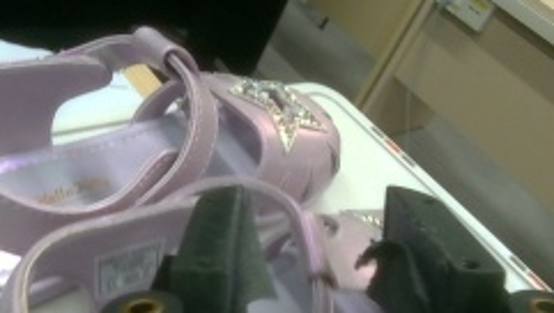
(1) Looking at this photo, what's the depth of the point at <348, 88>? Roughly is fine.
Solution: 2.3 m.
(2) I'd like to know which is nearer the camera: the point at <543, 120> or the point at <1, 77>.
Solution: The point at <1, 77>.
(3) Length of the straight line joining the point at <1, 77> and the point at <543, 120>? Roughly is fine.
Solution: 1.5 m.
